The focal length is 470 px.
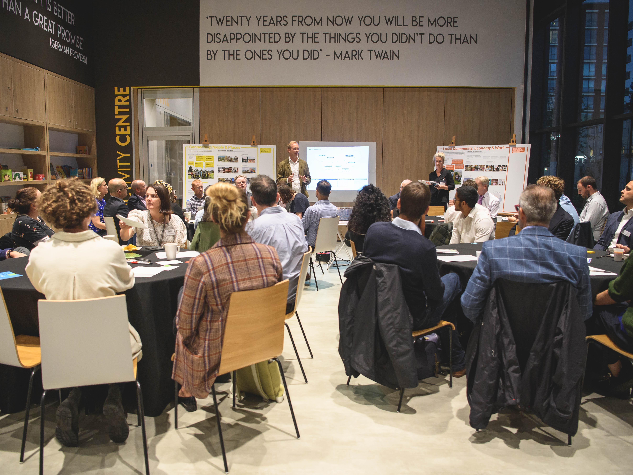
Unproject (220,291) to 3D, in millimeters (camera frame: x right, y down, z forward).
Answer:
(-423, 239, 2059)

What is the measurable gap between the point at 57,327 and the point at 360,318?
5.07 feet

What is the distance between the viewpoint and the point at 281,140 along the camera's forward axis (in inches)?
351

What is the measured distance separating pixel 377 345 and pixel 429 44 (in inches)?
291

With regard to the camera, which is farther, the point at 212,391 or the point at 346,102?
the point at 346,102

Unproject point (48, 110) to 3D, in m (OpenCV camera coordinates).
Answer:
(-4.15, -1.97, 7.16)

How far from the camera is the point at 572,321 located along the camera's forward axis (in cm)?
223

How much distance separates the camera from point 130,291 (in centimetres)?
243

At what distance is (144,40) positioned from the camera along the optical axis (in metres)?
8.55

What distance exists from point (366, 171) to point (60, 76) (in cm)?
544

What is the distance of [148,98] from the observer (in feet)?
28.9

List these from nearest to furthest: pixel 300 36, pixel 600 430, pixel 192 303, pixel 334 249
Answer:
pixel 192 303 → pixel 600 430 → pixel 334 249 → pixel 300 36

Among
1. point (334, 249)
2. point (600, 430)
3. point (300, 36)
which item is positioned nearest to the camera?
point (600, 430)

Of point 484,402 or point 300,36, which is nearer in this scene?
point 484,402

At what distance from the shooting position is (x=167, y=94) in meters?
8.81

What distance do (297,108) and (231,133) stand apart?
1324 millimetres

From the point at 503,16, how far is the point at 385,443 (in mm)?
8485

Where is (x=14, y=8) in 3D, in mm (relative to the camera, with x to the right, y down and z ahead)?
(-4122, -3122, 6303)

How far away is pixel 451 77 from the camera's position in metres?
8.66

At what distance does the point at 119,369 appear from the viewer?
202 cm

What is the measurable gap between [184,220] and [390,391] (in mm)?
3039

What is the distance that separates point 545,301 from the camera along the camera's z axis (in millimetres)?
2275

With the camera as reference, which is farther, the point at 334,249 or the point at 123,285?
the point at 334,249
